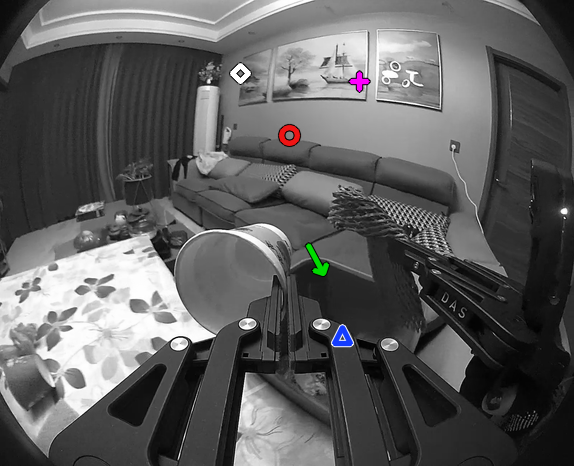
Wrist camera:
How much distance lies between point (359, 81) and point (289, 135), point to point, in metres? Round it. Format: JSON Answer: {"value_m": 1.0}
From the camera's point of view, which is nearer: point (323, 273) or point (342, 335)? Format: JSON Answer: {"value": "point (342, 335)"}
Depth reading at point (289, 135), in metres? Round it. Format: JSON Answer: {"value_m": 2.3}
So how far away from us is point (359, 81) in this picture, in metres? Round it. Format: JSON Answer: {"value_m": 1.6}
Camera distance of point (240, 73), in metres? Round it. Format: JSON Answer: {"value_m": 2.6}
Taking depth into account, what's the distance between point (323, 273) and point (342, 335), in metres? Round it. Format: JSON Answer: {"value_m": 0.3}
